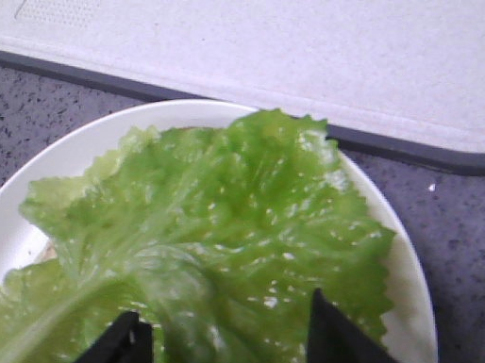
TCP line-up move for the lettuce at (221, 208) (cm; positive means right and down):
(-0.2, -1.9)
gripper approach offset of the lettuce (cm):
4.6
